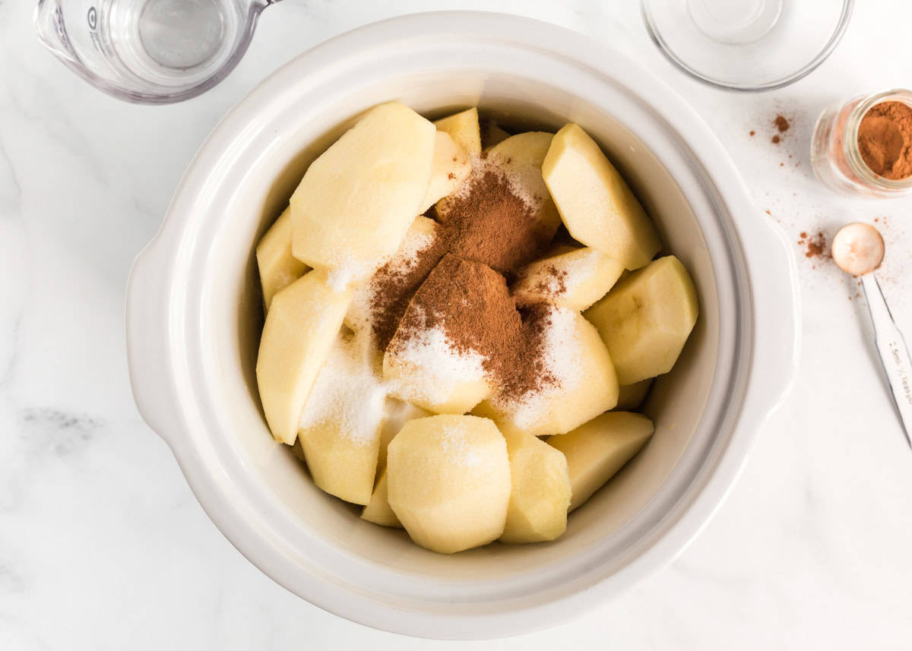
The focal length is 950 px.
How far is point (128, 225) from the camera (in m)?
0.492
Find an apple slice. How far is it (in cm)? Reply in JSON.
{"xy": [364, 194], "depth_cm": 40.0}
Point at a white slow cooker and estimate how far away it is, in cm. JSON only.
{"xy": [227, 327], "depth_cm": 41.9}
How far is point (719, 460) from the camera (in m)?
0.395
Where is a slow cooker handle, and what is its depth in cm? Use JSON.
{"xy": [151, 342], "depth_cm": 39.1}
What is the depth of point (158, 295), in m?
0.390
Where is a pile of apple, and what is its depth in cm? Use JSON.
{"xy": [450, 441], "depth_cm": 40.1}
